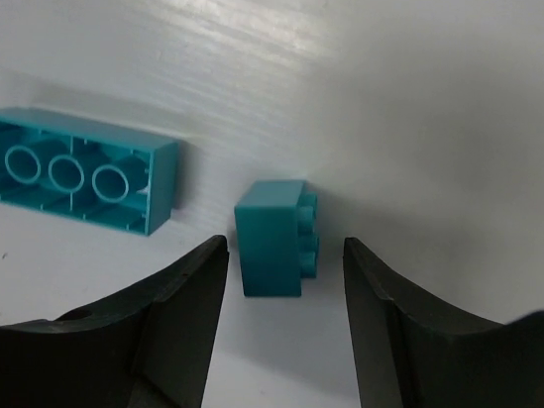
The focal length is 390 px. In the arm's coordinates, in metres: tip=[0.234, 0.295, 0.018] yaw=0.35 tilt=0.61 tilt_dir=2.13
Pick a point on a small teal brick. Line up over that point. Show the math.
Small teal brick: pixel (275, 214)
Spot straight below the gripper: (283, 246)
Gap right in the image ≈ 0.003 m
Gap up in the image ≈ 0.021 m
Image right, in the arm's axes = (cos(yaw), sin(yaw)) = (cos(0.35), sin(0.35)) = (0.939, 0.343)
Image up, in the arm's axes = (-sin(yaw), cos(yaw)) = (-0.343, 0.939)
Move = gap right * image right + gap up * image up = 0.003 * (0.939, 0.343) + 0.021 * (-0.343, 0.939) = (-0.004, 0.021) m
Target = tip + move = (0.234, 0.295) + (-0.004, 0.021) = (0.230, 0.316) m
Length of the move = sqrt((-0.004)^2 + 0.021^2) = 0.021 m
Already lined up (within 0.02 m)? 0.021 >= 0.02, so no
